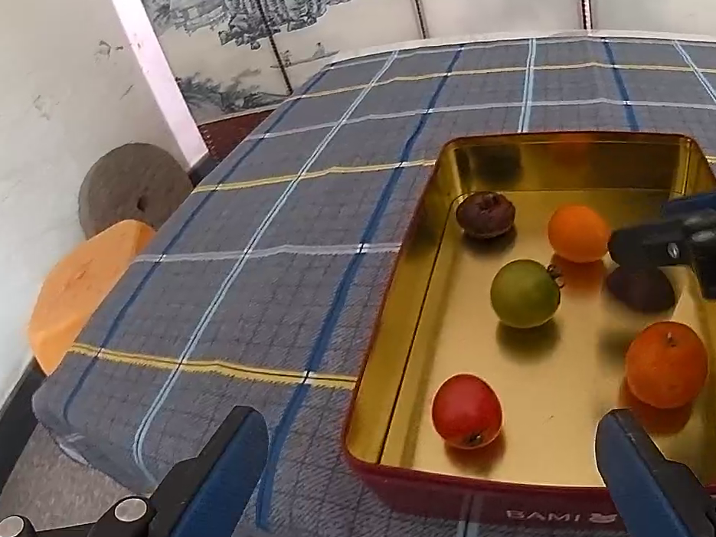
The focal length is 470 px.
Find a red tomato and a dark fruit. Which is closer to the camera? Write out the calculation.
Red tomato: at (467, 415), depth ≈ 19.1 cm
Dark fruit: at (485, 215), depth ≈ 29.5 cm
Comparison: 19.1 < 29.5
Answer: red tomato
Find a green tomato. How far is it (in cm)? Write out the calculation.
Pixel: (523, 287)
Opposite edges: (508, 262), (539, 325)
Size in pixels = √((539 − 508)² + (325 − 262)²) = 70 px
Real size ≈ 3.5 cm
Depth = focal length × real size / size in pixels = 470 × 3.5 / 70 = 23.5 cm
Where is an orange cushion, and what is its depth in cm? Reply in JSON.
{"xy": [80, 280], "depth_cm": 71.1}
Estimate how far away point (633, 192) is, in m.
0.309
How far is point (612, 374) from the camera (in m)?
0.220
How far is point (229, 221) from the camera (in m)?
0.399
